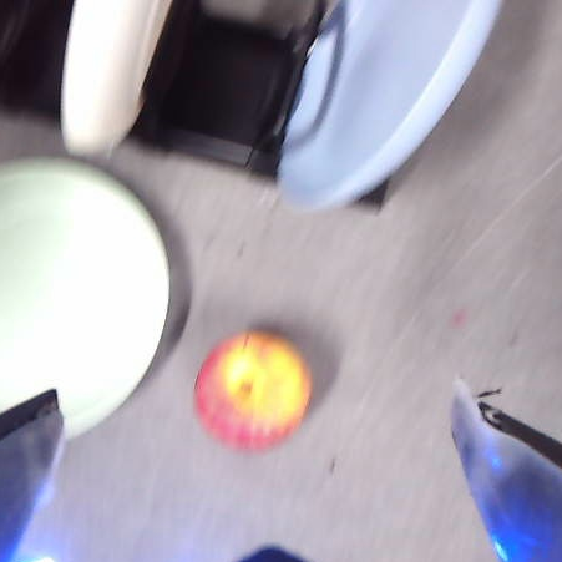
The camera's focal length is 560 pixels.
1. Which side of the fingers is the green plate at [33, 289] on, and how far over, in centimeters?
It comes to 17.0 cm left.
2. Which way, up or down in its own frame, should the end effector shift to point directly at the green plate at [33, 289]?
Go down.
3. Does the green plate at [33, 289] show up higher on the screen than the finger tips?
Yes.
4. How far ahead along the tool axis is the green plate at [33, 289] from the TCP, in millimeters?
Approximately 277 mm.
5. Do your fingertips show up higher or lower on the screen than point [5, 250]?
The fingertips are lower in the 2D image.
